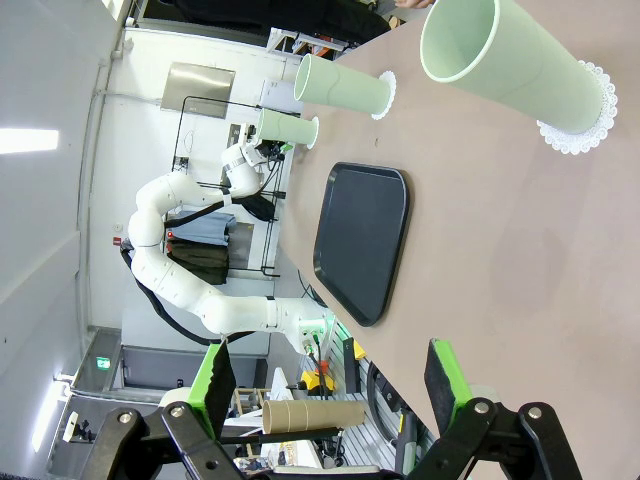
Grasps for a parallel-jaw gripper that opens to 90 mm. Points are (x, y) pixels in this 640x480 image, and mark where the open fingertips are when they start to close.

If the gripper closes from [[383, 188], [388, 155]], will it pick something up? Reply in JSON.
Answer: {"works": true}

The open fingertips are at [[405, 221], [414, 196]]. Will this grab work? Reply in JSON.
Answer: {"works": false, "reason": "finger_hits_object"}

